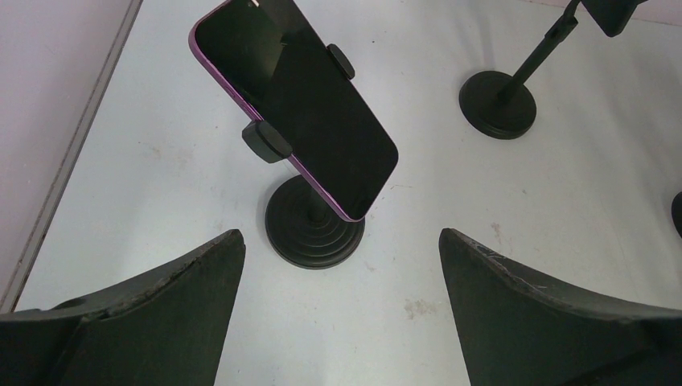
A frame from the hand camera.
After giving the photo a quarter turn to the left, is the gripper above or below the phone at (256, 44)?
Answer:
Above.
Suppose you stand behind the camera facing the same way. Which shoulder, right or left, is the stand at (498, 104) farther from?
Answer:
Left.
